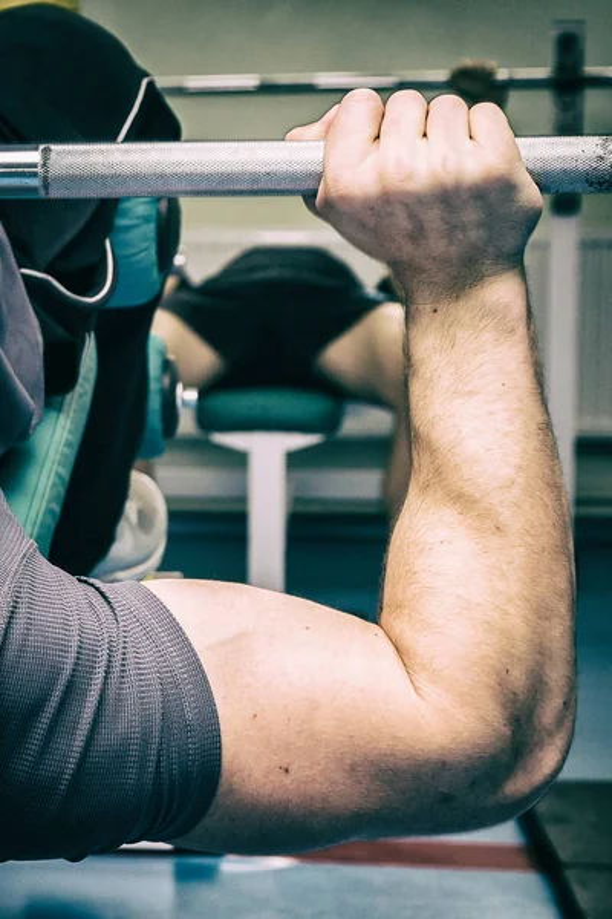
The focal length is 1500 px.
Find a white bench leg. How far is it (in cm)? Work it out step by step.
Pixel: (266, 498)
Edge pixels: (266, 432), (266, 588)
Apparent size = 588 - 432 = 156 px
True size ~ 29.0 cm
Depth = focal length * true size / apparent size = 1500 * 29.0 / 156 = 278.8 cm
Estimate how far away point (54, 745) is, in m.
1.128
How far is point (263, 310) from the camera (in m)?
2.875
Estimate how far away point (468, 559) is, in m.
1.219
